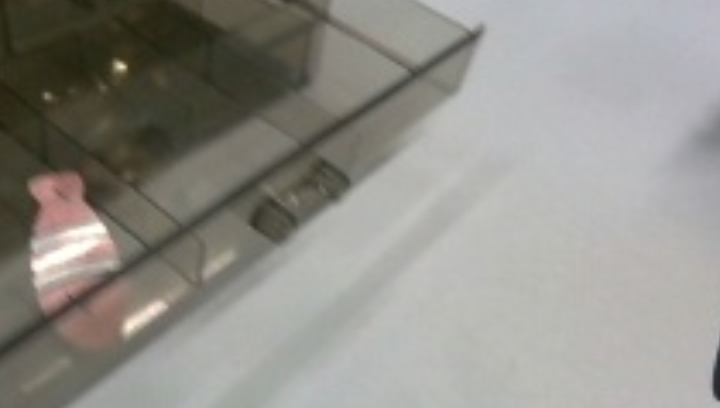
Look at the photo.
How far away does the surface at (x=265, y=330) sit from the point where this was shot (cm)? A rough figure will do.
It's 23 cm away.

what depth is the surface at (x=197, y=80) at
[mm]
That's 269 mm.

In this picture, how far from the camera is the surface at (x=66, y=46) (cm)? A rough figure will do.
That's 21 cm.

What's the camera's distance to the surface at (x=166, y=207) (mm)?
About 267 mm.

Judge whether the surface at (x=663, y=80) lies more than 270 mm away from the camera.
yes

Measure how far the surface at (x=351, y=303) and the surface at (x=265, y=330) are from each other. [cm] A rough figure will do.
About 3 cm apart.

